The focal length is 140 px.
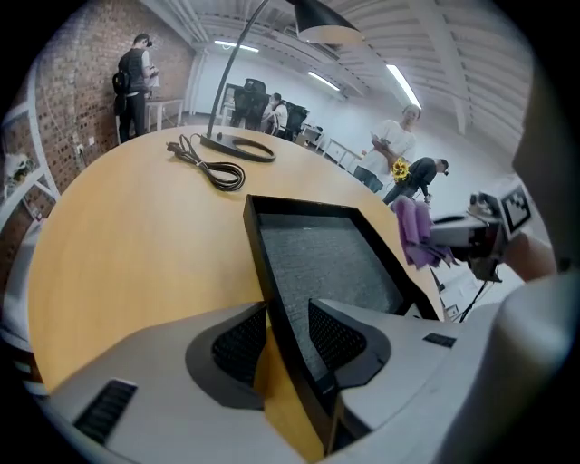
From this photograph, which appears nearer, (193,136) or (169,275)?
(169,275)

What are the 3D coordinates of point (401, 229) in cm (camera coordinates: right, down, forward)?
(17.9, 0.1, 18.8)

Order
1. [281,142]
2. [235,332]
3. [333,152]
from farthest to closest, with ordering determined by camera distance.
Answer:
[333,152] > [281,142] > [235,332]

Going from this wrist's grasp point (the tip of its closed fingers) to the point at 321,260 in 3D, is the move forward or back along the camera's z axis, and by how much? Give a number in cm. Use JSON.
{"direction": "forward", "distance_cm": 6.5}

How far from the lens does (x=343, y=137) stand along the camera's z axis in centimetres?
348.5

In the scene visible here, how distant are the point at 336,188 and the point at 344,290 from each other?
31.7cm

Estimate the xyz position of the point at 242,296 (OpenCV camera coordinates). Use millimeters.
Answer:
(-43, 61, 113)

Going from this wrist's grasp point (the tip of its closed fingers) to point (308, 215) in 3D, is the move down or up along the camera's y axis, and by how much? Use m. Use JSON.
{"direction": "up", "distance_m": 0.076}

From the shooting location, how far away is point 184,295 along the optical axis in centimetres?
9.4

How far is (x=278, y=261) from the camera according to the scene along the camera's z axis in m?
0.15

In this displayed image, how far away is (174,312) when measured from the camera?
82 mm

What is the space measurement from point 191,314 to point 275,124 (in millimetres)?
2202

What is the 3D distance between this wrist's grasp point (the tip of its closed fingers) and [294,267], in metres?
0.04

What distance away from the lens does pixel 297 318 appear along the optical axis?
0.12 m

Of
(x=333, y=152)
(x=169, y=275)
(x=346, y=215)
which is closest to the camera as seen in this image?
(x=169, y=275)

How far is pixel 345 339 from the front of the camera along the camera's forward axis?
6.7 centimetres

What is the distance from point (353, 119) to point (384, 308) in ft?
15.48

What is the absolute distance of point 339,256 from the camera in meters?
0.19

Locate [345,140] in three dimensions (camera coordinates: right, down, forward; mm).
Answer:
(1614, -2592, 3431)

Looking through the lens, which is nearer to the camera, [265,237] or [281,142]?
[265,237]

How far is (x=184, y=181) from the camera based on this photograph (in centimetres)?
17.8

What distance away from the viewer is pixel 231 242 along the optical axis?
14.6 cm

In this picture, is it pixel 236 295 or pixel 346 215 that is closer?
pixel 236 295

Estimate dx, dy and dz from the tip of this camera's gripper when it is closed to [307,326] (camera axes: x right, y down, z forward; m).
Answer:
(0.009, 0.040, 0.005)

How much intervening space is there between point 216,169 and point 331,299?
261 millimetres

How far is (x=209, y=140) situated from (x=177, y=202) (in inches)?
8.67

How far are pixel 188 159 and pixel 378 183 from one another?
1.57 metres
